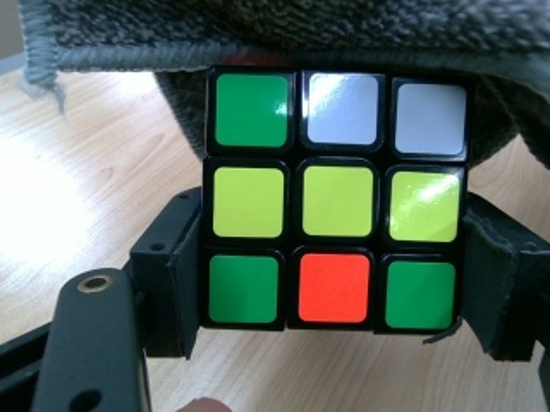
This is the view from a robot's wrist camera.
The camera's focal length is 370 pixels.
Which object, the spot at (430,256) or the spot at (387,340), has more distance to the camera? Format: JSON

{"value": "spot at (387,340)"}

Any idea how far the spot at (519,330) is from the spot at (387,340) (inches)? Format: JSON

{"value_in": 3.9}

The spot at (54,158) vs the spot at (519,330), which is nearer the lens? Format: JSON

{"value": "spot at (519,330)"}

